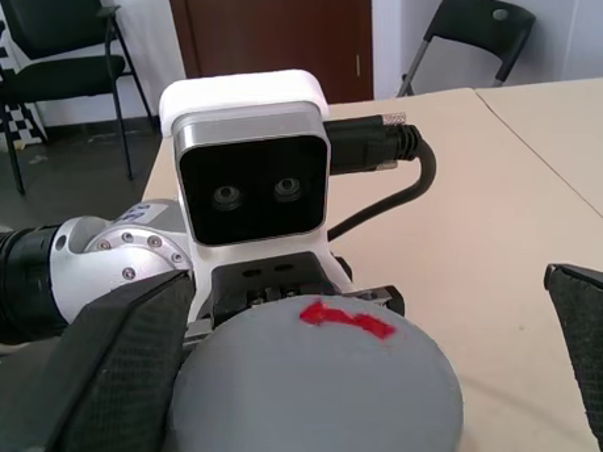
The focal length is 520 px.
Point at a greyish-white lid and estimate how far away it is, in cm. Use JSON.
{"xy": [317, 405], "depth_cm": 7.8}
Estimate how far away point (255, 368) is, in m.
0.084
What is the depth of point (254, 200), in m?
0.148
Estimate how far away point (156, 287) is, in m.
0.081
